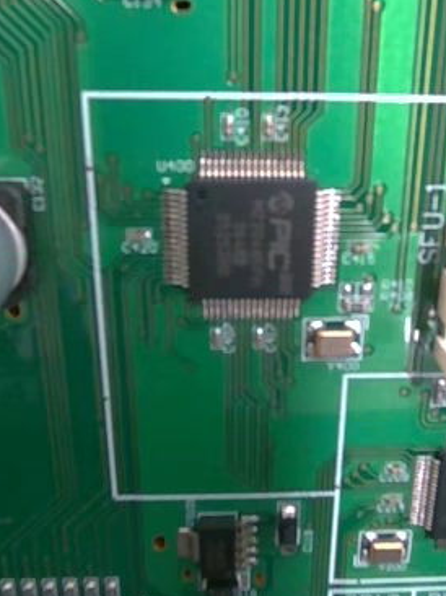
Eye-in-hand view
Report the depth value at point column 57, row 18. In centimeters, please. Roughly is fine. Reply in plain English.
Around 4 centimeters.
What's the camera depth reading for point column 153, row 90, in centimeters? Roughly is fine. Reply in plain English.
Looks like 5 centimeters.
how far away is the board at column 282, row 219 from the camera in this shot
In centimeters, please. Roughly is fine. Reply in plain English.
Somewhere near 5 centimeters.
